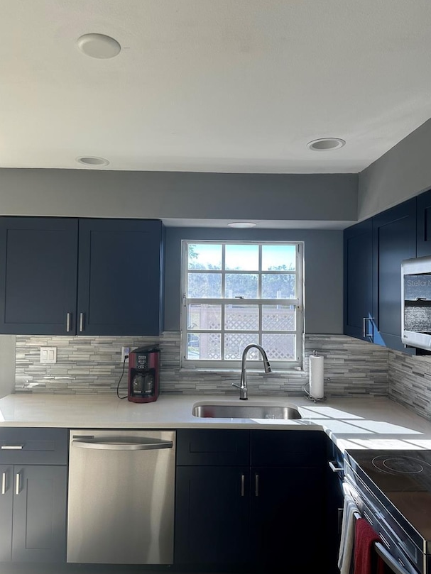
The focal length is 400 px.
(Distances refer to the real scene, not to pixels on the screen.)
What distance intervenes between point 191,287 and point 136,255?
1.96 feet

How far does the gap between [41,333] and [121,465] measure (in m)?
0.98

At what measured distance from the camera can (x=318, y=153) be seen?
223 cm

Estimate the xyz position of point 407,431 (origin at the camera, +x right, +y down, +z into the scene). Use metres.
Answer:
(1.05, 0.79, 2.20)

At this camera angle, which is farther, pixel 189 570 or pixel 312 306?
pixel 312 306

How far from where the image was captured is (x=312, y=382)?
2858 millimetres

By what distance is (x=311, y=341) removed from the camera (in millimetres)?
3000

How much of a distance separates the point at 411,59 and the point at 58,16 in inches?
43.5

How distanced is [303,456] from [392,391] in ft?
3.22

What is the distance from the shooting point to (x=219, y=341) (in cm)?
310

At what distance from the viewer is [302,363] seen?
3049 millimetres

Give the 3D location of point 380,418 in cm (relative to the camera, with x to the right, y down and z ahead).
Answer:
(101, 80, 245)

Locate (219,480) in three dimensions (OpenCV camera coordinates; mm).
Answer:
(20, 1117, 2328)

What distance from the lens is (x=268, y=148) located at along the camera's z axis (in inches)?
85.3

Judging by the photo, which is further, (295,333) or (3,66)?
(295,333)

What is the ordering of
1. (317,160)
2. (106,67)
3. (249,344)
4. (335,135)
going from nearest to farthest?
(106,67) → (335,135) → (317,160) → (249,344)

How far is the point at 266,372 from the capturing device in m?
2.81

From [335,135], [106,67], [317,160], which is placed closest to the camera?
[106,67]

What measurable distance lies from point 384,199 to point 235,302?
1.33m

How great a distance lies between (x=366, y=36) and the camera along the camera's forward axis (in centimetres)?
121

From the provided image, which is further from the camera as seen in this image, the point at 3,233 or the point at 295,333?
the point at 295,333

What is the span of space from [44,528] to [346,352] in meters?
2.26

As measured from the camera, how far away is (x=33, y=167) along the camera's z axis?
8.39 ft
